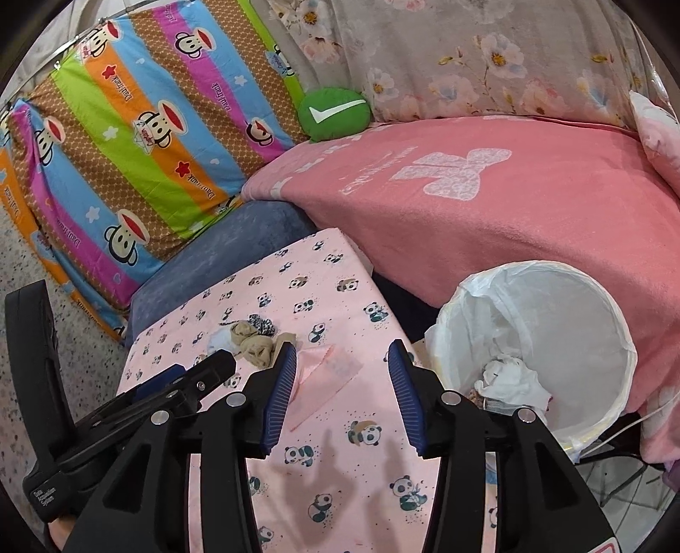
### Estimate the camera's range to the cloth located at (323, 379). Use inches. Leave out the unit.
11.6

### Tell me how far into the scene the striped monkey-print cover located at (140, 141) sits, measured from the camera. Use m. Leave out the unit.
0.650

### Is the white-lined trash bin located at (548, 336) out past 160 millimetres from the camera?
yes

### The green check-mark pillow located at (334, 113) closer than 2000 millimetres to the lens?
yes

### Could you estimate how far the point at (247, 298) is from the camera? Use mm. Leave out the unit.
479

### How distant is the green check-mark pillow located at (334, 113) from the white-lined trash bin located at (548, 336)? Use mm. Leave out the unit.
1205

